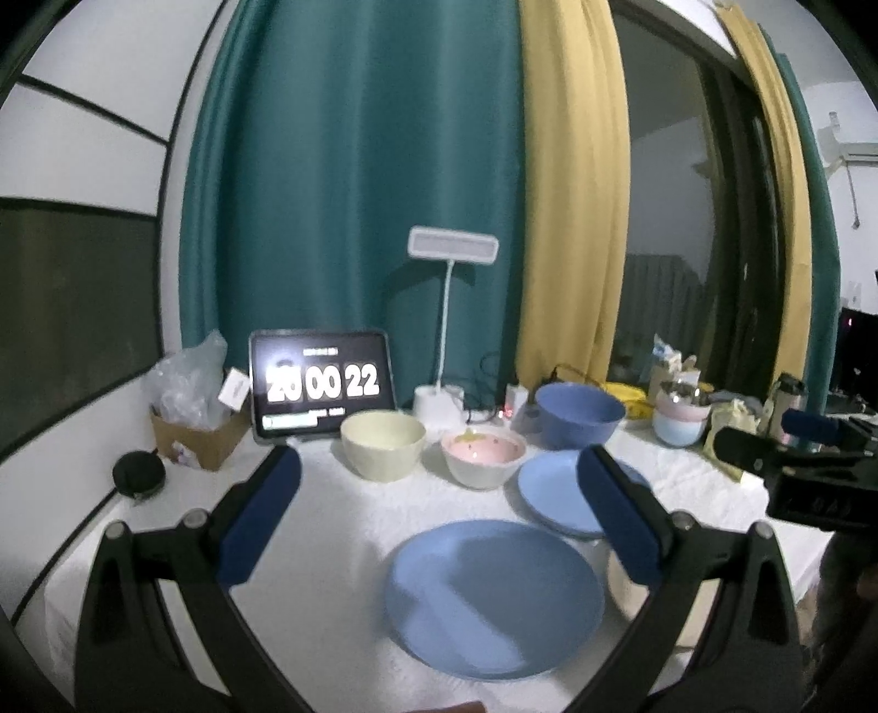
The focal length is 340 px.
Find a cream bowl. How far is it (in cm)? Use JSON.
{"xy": [400, 434], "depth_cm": 50.0}
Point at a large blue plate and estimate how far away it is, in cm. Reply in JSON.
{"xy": [489, 600], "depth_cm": 24.4}
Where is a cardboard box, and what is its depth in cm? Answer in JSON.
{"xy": [187, 446], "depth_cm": 36.3}
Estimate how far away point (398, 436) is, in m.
0.50
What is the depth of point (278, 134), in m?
0.47
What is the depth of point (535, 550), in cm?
29.9
